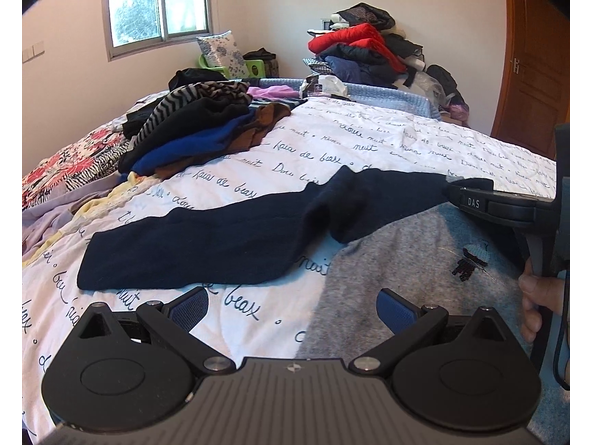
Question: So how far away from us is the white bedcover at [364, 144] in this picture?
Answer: 42.1 cm

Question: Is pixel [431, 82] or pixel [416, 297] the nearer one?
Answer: Pixel [416, 297]

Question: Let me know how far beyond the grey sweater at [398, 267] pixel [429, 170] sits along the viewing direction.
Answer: 13.4 cm

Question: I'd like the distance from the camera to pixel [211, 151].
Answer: 39.5 cm

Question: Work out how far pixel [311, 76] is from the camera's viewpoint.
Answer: 88.9 cm

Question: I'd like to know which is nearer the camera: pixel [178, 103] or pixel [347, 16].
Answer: Pixel [178, 103]

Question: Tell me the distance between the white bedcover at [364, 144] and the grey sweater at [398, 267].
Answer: 27.3 cm

